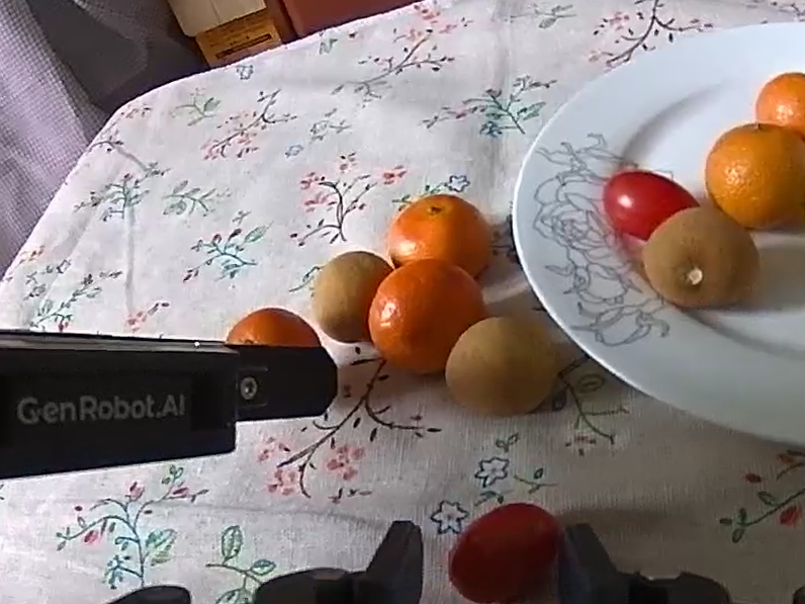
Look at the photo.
**What's the grasp width for the brown kiwi at (700, 261)?**
The physical width of the brown kiwi at (700, 261) comes out to 3.0 cm.

**Work out how far the brown kiwi at (700, 261) is from the camera's viewpoint.**
The camera sees the brown kiwi at (700, 261) at a depth of 19.0 cm.

**So how far is the brown kiwi at (700, 261) from the white plate at (801, 365)?**
The brown kiwi at (700, 261) and the white plate at (801, 365) are 3.8 cm apart.

